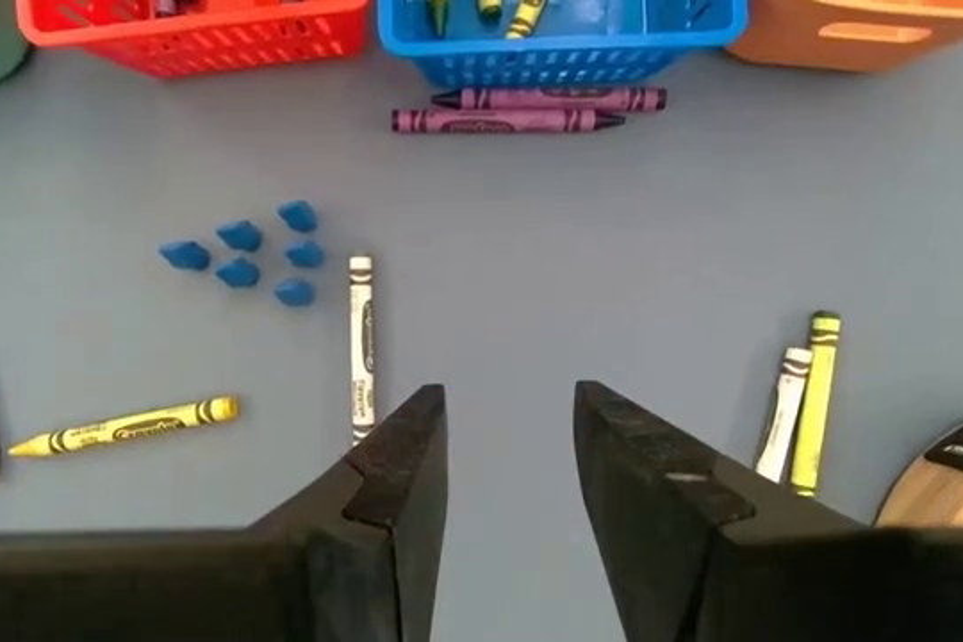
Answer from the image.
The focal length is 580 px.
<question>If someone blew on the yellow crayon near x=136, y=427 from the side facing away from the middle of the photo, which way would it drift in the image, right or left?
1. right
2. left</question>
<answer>1. right</answer>
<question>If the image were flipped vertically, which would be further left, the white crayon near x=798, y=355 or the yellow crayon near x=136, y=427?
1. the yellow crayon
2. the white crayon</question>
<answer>1. the yellow crayon</answer>
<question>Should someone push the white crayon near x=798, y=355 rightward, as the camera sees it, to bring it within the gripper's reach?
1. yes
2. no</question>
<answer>2. no</answer>
